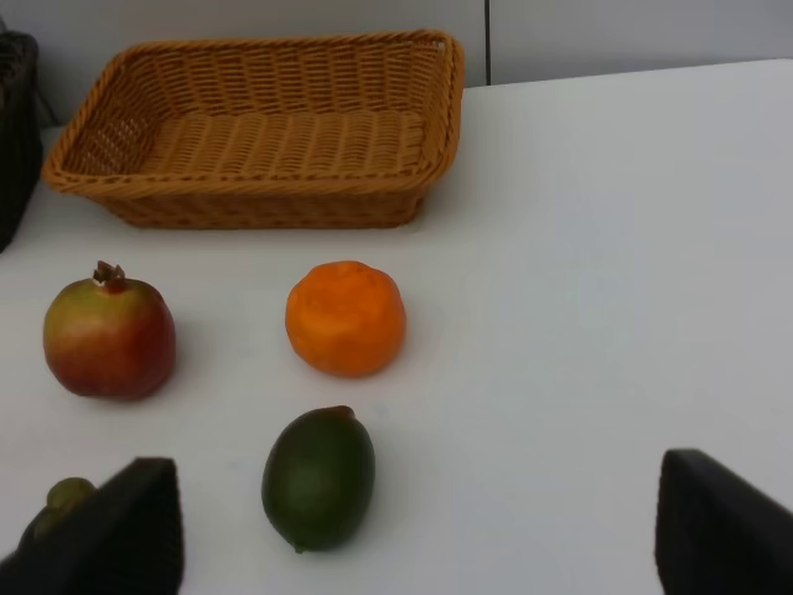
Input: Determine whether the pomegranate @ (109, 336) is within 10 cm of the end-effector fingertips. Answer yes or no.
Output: No.
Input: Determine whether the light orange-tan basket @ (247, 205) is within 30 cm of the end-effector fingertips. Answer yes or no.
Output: No.
